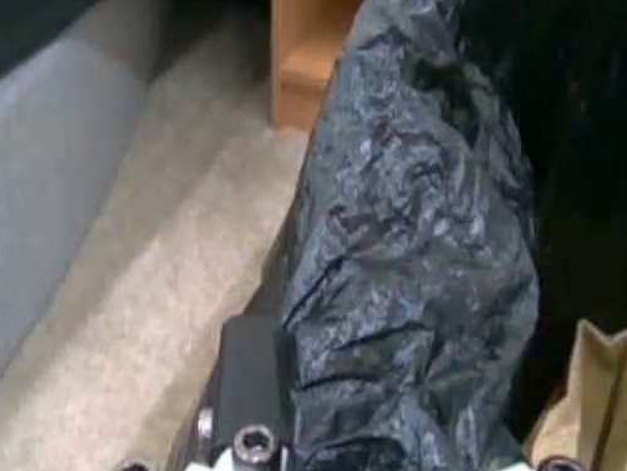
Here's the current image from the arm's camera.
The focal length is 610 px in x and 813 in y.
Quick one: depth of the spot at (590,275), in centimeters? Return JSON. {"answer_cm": 24.0}
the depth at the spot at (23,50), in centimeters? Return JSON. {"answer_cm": 52.1}
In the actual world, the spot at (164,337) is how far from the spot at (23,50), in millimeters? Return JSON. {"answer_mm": 233}
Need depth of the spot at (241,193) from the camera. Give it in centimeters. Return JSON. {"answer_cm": 75.0}
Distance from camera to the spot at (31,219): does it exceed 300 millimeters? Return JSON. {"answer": true}
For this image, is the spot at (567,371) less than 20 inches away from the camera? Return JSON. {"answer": true}
